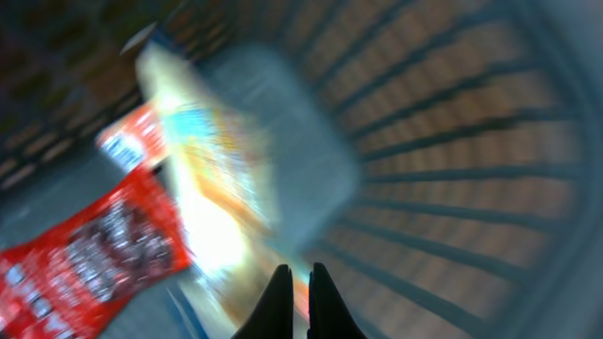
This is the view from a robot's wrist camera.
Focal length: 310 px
Q1. Guess how far the spot at (507, 137) is from the lens. Use centimetres.
A1. about 20.8 centimeters

Q2. Distance between the spot at (507, 137) and the spot at (169, 322) please
Use centimetres.
A2. about 34.2 centimeters

Q3. What is the depth value of the spot at (316, 147)? Use centimetres.
A3. about 37.2 centimeters

Q4. From the camera, how far is the spot at (169, 322)? Use centimetres.
A4. about 31.0 centimeters

